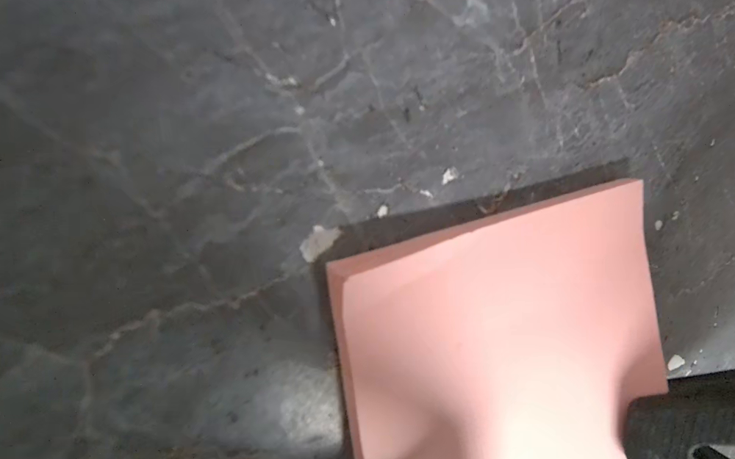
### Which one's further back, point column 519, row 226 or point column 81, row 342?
Point column 519, row 226

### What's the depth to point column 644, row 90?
10.5 centimeters

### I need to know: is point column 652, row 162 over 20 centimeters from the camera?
No

